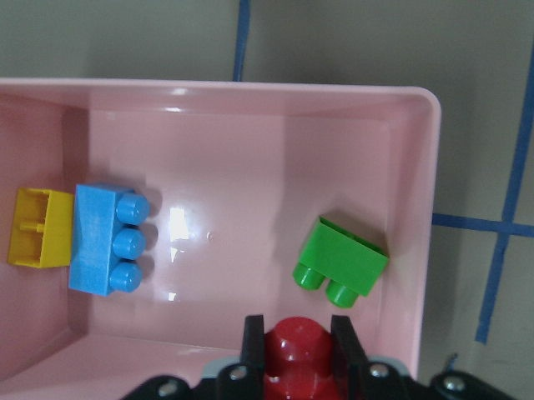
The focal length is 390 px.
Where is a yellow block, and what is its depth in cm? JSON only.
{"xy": [42, 229], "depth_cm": 31.7}
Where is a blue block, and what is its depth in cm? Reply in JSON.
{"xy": [108, 241], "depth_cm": 33.4}
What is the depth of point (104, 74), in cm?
35.4
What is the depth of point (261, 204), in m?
0.348
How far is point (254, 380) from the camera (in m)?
0.110
